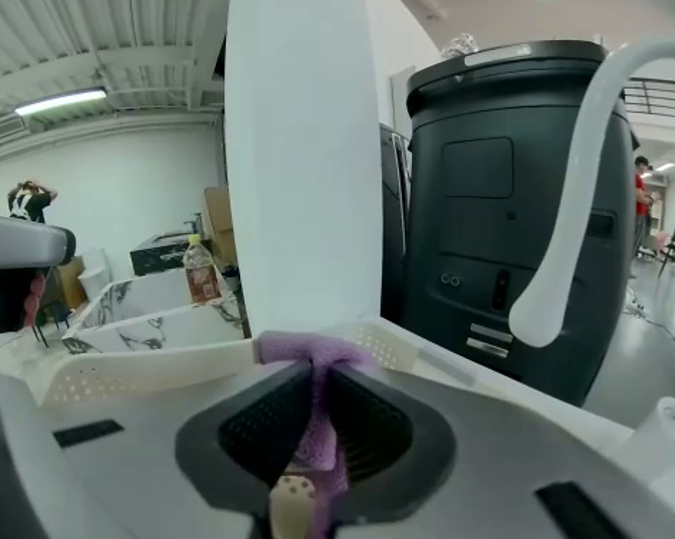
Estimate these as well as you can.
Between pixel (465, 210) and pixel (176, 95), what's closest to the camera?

Pixel (465, 210)

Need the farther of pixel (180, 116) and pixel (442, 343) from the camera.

Pixel (180, 116)

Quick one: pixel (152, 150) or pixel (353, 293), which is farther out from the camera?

Pixel (152, 150)

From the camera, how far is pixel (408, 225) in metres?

About 0.580 m

